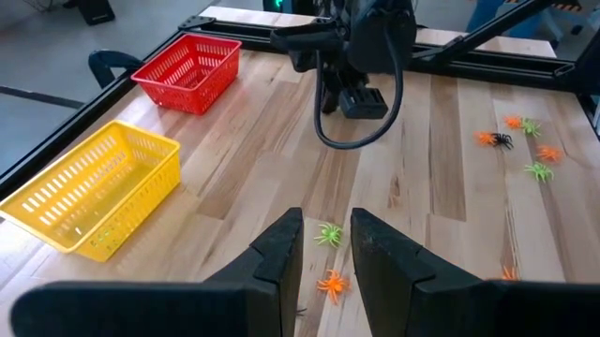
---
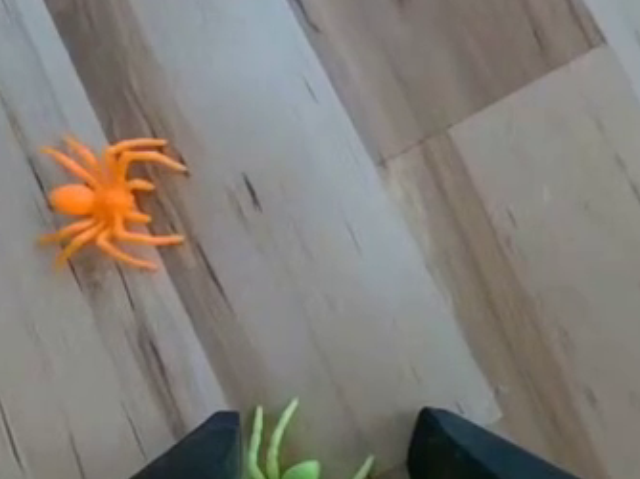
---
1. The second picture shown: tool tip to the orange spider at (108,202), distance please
Something like 2.2 in.
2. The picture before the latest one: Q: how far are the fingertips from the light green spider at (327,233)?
That's about 9.1 in.
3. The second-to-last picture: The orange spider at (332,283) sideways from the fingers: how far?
Best guess: 0.8 in right.
